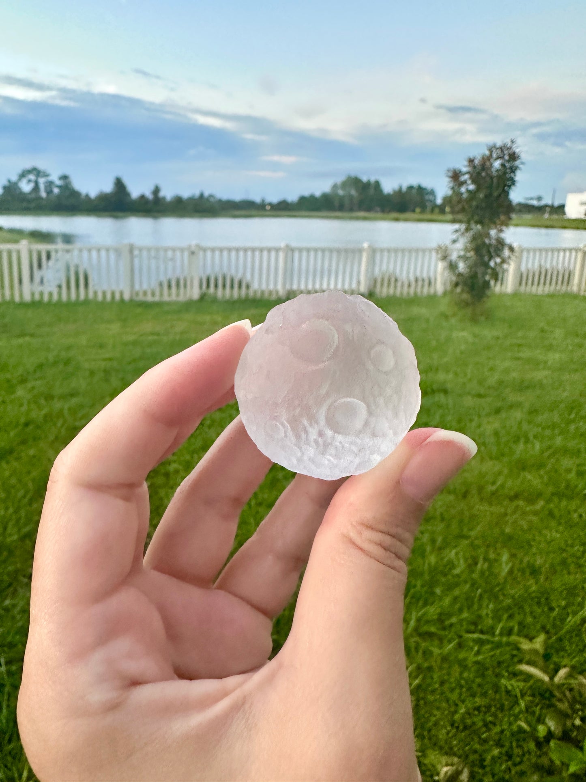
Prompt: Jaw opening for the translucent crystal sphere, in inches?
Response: About 1.6 inches

